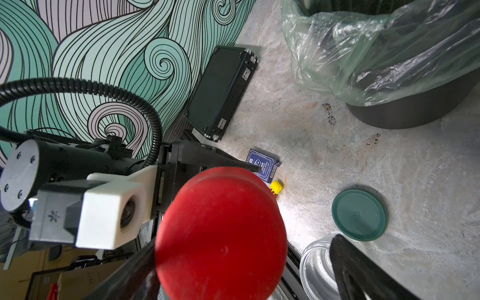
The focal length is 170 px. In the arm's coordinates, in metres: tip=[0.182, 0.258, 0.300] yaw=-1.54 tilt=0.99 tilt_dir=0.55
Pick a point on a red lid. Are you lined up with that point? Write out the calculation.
Red lid: at (220, 233)
Where the gripper would land if lowered straight down: (245, 244)
Offset right in the picture ≈ 0.005 m, after correcting for the viewing angle (in raw pixels, the point is left of the landing spot)
Offset up in the picture ≈ 0.007 m
Picture right, in the arm's axes = (cos(yaw), sin(yaw)) = (cos(-1.54), sin(-1.54)) = (0.031, -1.000)
Picture up, in the arm's axes = (-sin(yaw), cos(yaw)) = (1.000, 0.031)
Move = offset right · picture right + offset up · picture up = 0.005 · (0.031, -1.000) + 0.007 · (1.000, 0.031) = (0.007, -0.005) m
Target = tip + move = (0.182, 0.258) + (0.007, -0.005) = (0.189, 0.253) m
Distance to move = √(0.007² + (-0.005)²) = 0.009 m
Lined up (within 0.02 m)? 0.009 < 0.02, so yes
